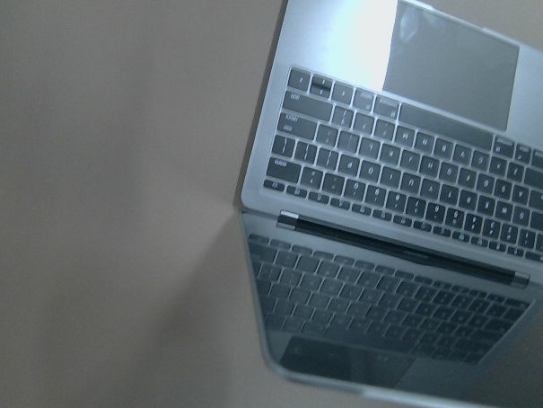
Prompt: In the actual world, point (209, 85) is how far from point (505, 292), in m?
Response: about 0.28 metres

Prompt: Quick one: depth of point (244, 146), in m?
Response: about 0.34 metres

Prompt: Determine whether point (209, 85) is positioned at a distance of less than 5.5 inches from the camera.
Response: no

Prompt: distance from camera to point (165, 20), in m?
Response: about 0.33 metres

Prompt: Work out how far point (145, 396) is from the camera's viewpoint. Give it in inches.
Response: about 12 inches

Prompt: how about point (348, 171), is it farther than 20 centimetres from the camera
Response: yes

